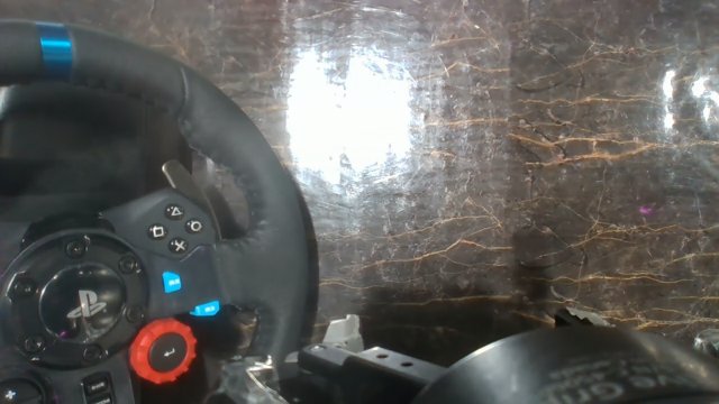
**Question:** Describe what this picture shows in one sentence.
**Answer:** A black gaming steering wheel with a PlayStation logo, coloured buttons and a red dial sits on a glossy dark surface with orange-brown veins, with black gripper parts at the bottom edge.

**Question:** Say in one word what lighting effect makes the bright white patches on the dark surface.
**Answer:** Glare

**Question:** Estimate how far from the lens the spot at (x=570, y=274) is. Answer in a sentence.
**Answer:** It's about 16.7 inches away.

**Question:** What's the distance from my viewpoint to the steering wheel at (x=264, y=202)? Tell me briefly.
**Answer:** Roughly 12.9 inches from the viewpoint.

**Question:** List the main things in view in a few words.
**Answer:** Steering wheel controller, dark veined surface, black gripper parts

